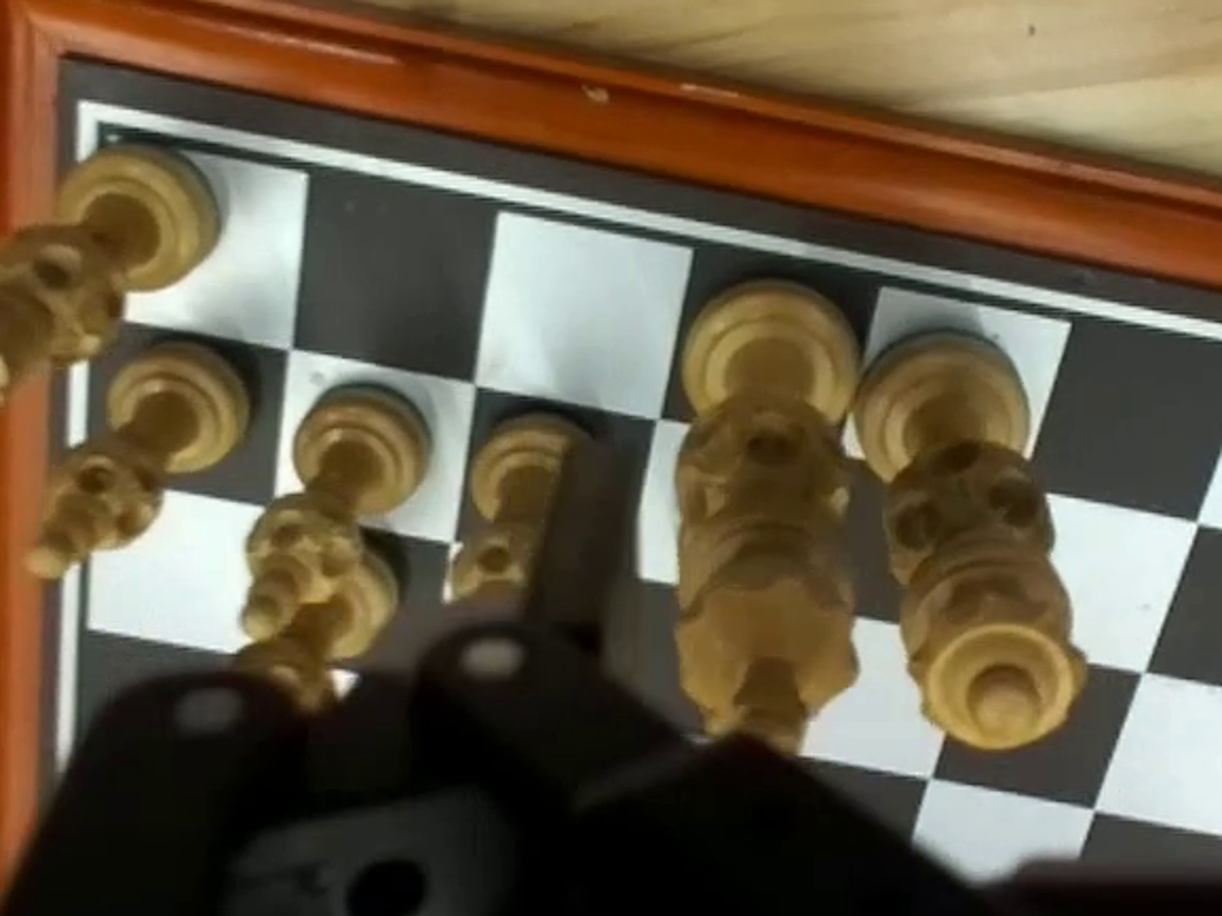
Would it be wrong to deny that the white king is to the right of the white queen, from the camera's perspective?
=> No
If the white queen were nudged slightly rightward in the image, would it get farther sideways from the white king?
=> Yes
